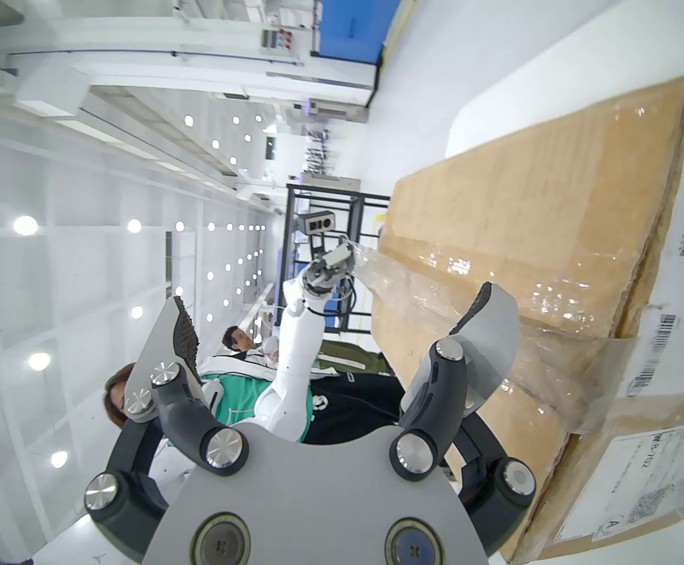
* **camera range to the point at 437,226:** 24.3 centimetres
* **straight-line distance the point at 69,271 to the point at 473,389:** 453.8 centimetres
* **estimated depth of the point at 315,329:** 60.5 centimetres
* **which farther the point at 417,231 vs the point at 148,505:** The point at 417,231
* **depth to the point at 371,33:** 326.5 centimetres
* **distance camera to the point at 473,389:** 8.0 centimetres
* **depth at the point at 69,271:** 296.1 centimetres
